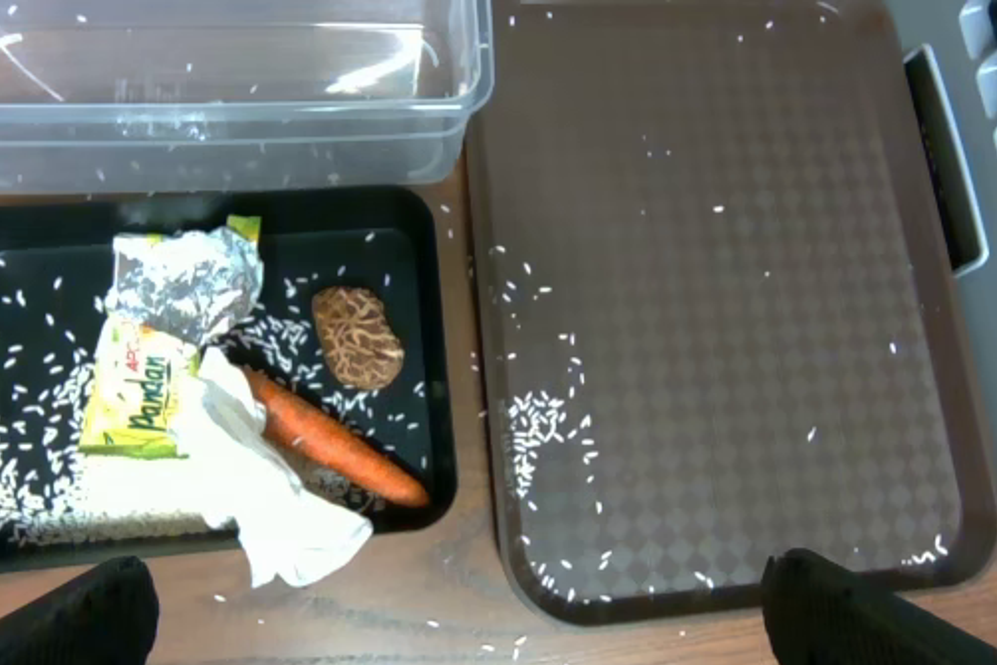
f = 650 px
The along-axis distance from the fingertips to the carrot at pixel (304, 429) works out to 21.7 centimeters.
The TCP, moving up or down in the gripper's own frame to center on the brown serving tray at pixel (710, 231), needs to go 3.5 centimeters down.
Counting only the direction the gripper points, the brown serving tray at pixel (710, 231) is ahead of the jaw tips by 33.1 centimeters.
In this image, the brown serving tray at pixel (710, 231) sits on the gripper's right.
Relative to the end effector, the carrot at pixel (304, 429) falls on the left.
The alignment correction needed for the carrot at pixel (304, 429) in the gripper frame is 8.2 centimeters left and 11.1 centimeters down.
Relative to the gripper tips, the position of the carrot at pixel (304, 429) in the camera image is higher.
